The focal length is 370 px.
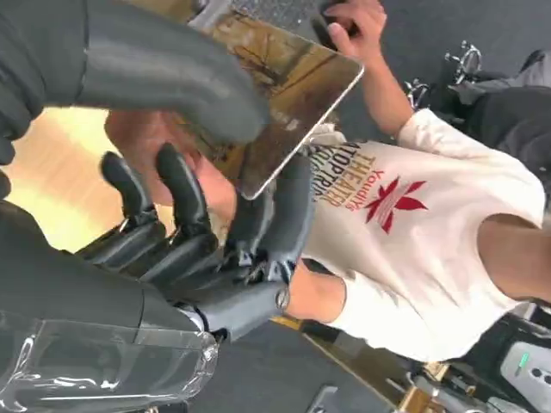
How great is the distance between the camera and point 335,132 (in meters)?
0.886

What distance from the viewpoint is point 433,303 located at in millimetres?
615

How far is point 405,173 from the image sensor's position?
2.395ft

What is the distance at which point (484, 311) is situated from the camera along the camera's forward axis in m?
0.602

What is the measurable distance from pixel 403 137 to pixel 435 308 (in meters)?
0.357

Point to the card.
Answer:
(287, 96)

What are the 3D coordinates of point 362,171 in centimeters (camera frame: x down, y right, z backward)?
(-7.2, 17.9, -77.8)

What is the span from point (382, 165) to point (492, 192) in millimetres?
203

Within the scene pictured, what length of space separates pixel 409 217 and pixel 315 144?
0.966 feet

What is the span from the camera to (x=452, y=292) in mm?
610

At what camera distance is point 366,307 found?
0.595 metres

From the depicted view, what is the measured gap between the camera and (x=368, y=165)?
0.780 metres

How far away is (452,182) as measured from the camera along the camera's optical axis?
26.72 inches

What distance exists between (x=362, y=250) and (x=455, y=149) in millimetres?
273

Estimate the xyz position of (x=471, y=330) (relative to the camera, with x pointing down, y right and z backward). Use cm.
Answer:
(20.2, 31.7, -61.0)
